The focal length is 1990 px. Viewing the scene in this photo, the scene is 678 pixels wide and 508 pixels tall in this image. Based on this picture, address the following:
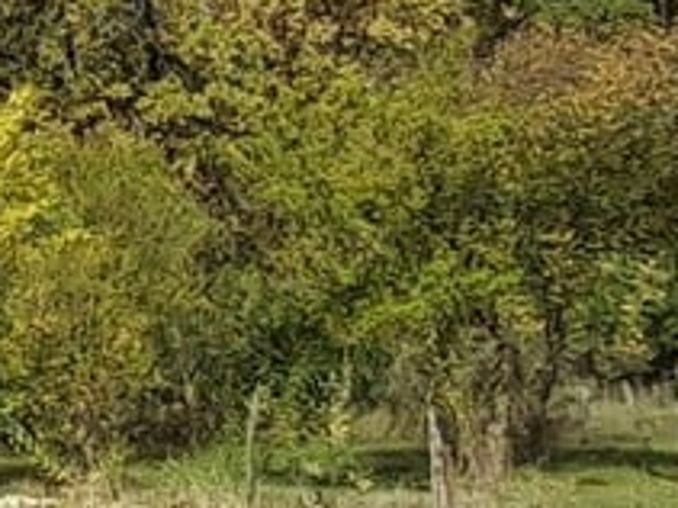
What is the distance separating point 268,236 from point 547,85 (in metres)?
4.42

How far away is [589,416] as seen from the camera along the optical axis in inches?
1324

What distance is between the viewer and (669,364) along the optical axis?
30671 mm

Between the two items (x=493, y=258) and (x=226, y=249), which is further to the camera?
(x=226, y=249)

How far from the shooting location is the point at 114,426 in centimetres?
2757

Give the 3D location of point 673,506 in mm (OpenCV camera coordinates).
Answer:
(3765, 2906, 24008)

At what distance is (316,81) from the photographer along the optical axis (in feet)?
100

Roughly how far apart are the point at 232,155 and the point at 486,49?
8165 millimetres

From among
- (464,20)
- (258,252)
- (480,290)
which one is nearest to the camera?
(480,290)

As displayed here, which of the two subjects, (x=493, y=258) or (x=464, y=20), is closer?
(x=493, y=258)

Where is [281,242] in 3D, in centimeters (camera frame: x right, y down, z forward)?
(-79, -15, 2665)

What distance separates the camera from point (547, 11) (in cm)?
3513

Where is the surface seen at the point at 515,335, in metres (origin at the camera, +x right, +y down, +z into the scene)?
(2.07, 0.99, 24.77)

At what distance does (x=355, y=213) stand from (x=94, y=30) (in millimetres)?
13661

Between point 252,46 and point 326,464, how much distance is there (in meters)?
11.3

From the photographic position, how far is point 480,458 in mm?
24715

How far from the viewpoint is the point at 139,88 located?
119 feet

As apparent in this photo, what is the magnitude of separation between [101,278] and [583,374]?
697 cm

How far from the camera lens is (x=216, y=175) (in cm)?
3498

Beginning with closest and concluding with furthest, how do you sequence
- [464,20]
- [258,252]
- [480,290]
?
[480,290]
[258,252]
[464,20]

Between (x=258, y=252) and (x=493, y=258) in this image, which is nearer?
(x=493, y=258)

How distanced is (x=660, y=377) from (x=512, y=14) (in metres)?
7.53

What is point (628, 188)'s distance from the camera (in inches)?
1005
